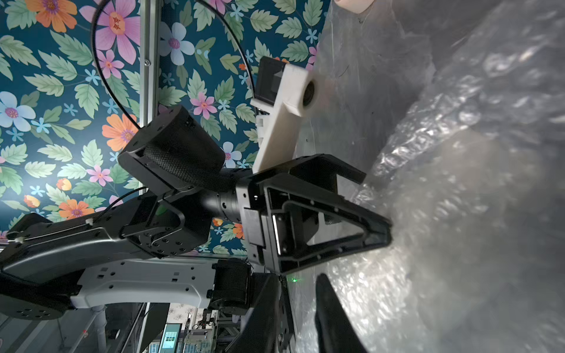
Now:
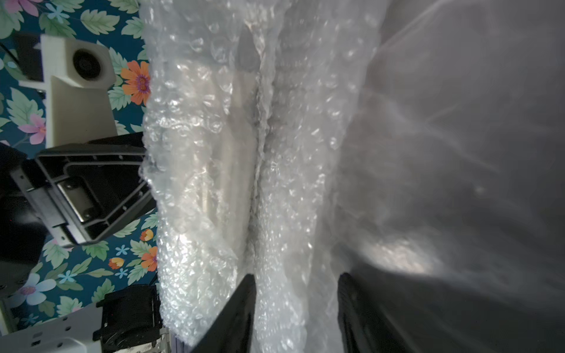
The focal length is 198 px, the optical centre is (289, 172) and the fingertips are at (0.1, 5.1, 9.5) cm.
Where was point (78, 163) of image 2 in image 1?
[296, 203]
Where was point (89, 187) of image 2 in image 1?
[291, 222]
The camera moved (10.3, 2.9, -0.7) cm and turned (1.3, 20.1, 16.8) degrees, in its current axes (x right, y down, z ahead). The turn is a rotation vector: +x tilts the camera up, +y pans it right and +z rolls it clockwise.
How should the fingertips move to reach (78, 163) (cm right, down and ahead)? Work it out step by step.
Same point in image 1: (296, 203)
Lens distortion: small
Without the rotation = (296, 203) rotated by (-1.3, -20.1, -16.8) degrees = (235, 216)
Shift in x = 235 - 78 = 157 px
Pixels from centre = 235 - 289 = -54 px
Depth = (focal length × move right - pixels from centre × move ahead) / shift = (198 × 10.3 - (-54) × (-0.7)) / 157 = (2039.4 - 37.8) / 157 = 2001.6 / 157 = 12.7 cm
Right of the camera = (x - centre x) × depth / focal length = (78 - 289) × 12.7 / 198 = -13.5 cm
Down from the camera = (y - centre y) × depth / focal length = (163 - 172) × 12.7 / 198 = -0.6 cm
From the fingertips = (right, down, depth) - fingertips = (-13.5, -0.6, 12.7) - (0.1, 5.1, 9.5) = (-13.6, -5.7, 3.2) cm
Between the fingers? no
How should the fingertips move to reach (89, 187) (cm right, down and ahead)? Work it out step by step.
Same point in image 1: (291, 222)
Lens distortion: small
Without the rotation = (291, 222) rotated by (-1.3, -20.1, -16.8) degrees = (236, 237)
Shift in x = 236 - 89 = 147 px
Pixels from centre = 236 - 289 = -53 px
Depth = (focal length × move right - pixels from centre × move ahead) / shift = (198 × 10.3 - (-53) × (-0.7)) / 147 = (2039.4 - 37.1) / 147 = 2002.3 / 147 = 13.6 cm
Right of the camera = (x - centre x) × depth / focal length = (89 - 289) × 13.6 / 198 = -13.7 cm
Down from the camera = (y - centre y) × depth / focal length = (187 - 172) × 13.6 / 198 = 1.0 cm
From the fingertips = (right, down, depth) - fingertips = (-13.7, 1.0, 13.6) - (0.1, 5.1, 9.5) = (-13.8, -4.1, 4.1) cm
Between the fingers? no
